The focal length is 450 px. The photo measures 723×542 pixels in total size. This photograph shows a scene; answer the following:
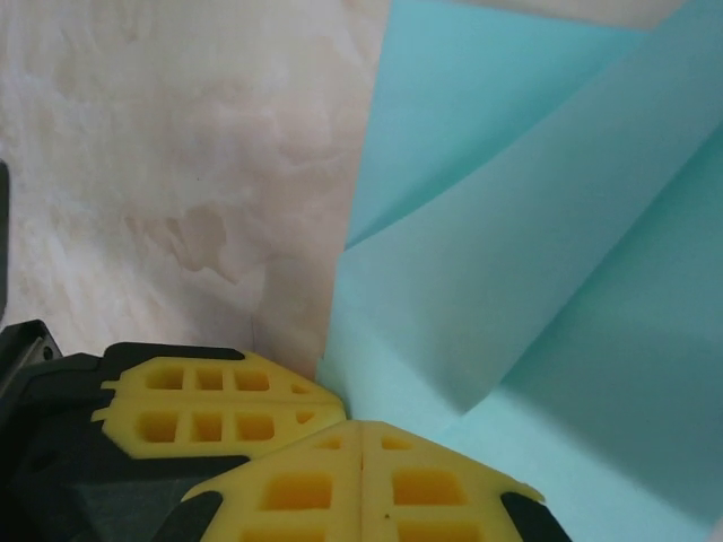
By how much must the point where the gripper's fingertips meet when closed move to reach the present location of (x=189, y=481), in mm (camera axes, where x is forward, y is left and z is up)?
(2, 38, -9)

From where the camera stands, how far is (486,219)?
0.093 meters

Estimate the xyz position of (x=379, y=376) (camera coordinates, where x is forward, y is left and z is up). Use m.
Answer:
(0.123, -0.005, -0.028)

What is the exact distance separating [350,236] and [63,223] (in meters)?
0.205

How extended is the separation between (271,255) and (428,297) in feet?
0.185

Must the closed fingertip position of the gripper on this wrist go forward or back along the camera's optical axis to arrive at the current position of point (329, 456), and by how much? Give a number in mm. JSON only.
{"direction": "back", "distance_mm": 19}

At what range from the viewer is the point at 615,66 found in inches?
2.87

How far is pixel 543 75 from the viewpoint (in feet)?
0.263

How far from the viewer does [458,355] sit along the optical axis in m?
0.106

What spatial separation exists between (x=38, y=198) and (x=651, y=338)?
0.305m

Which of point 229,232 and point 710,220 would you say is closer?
point 710,220

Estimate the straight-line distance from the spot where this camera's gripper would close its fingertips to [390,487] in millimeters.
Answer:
29

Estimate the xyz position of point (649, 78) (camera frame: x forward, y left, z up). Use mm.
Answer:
(70, -46, 32)

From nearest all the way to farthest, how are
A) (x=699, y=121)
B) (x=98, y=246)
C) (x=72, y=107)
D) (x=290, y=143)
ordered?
(x=699, y=121)
(x=290, y=143)
(x=72, y=107)
(x=98, y=246)

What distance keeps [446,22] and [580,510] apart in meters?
0.108

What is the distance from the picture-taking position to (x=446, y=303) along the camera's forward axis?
10.4 centimetres

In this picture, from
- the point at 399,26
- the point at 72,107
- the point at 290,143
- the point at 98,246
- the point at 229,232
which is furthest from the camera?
the point at 98,246

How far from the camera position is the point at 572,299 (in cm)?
8.7

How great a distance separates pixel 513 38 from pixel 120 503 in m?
0.122

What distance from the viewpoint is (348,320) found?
126mm

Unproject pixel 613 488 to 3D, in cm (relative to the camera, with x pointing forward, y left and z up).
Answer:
(9.1, -5.2, -4.4)

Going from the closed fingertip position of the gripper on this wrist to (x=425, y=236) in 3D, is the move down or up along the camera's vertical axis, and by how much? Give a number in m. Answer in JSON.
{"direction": "up", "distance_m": 0.044}

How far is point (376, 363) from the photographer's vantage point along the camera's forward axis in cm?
12.3

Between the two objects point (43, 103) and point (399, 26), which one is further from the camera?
point (43, 103)

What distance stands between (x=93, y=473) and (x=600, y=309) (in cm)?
10.9

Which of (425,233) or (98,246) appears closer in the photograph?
(425,233)

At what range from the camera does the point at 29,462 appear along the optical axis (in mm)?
96
